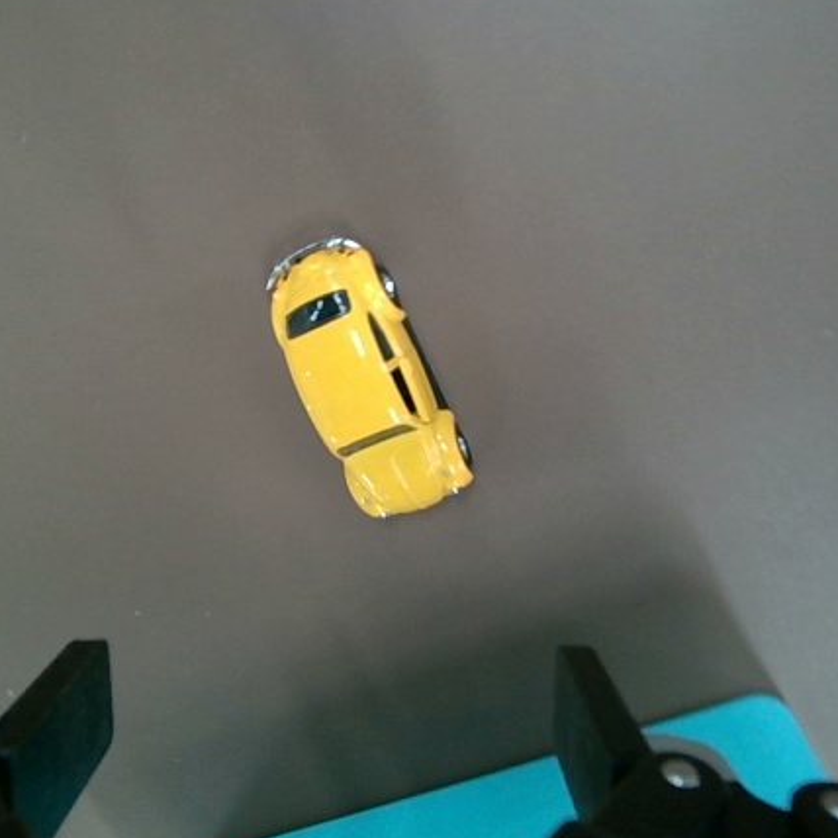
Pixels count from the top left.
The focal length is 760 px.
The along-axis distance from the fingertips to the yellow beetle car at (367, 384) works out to 10cm.
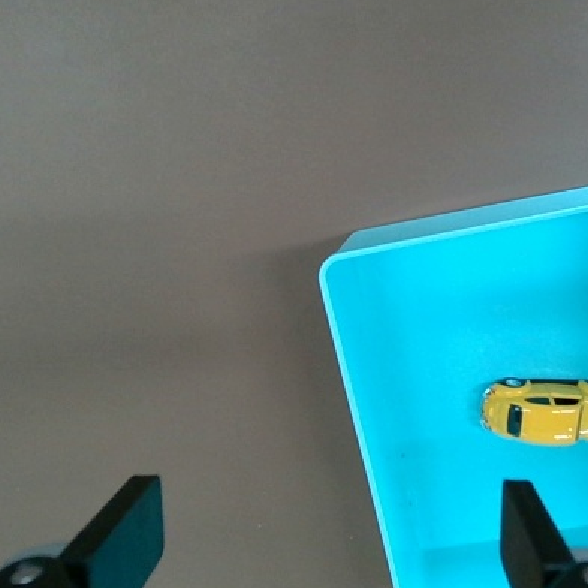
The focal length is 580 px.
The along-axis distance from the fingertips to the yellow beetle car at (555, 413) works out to 27cm.
